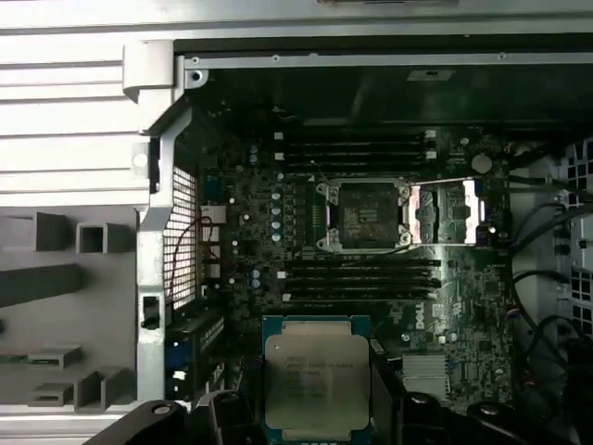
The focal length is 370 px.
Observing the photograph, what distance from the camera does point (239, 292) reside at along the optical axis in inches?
14.50

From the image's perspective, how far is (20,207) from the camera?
1.289 ft

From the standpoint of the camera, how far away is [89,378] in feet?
1.166

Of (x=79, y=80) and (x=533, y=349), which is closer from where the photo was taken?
(x=533, y=349)

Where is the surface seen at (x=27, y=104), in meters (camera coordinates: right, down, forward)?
(-0.296, -0.135, 0.402)

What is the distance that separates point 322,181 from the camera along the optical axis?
37.0 centimetres

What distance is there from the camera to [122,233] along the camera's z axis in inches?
15.06

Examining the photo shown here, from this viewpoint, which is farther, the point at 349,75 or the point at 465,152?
the point at 465,152

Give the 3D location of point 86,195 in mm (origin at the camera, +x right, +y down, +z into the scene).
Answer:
(-226, -34, 397)

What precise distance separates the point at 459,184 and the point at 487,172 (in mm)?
50

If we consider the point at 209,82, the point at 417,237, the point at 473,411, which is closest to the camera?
the point at 473,411

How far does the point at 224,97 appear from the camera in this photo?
11.15 inches

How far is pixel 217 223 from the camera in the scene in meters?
0.344

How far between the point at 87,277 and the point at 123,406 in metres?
0.140

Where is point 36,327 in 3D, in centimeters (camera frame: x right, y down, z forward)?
(-27.3, 10.7, 38.5)

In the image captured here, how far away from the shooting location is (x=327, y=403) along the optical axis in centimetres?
14.9

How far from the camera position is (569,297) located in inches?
14.57

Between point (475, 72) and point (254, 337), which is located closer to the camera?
point (475, 72)

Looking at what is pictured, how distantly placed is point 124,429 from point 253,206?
28.9 centimetres

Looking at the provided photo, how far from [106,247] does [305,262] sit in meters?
0.192

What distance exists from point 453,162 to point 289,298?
8.42 inches

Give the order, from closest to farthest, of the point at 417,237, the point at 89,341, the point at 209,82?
1. the point at 209,82
2. the point at 417,237
3. the point at 89,341

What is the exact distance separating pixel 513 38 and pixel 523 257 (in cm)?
23.6
